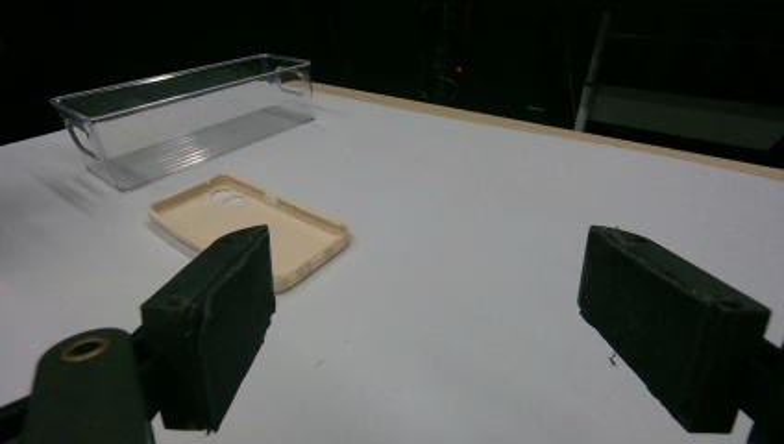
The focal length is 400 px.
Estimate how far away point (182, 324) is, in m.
0.06
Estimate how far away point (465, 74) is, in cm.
199.9
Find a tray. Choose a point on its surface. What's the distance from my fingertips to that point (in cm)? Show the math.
Where the fingertips would meet: pixel (422, 252), depth ~ 11.2 cm
Tray: pixel (156, 124), depth ~ 37.6 cm
Ahead = object depth - fingertip depth = 37.6 - 11.2 = 26.4 cm
Right of the fingertips ~ -23.0 cm
Down from the fingertips ~ -10.0 cm
Total distance = sqrt(ahead**2 + right**2 + down**2) = sqrt(26.4**2 + (-23.0)**2 + (-10.0)**2) = 36.4 cm
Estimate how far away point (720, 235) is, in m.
0.30
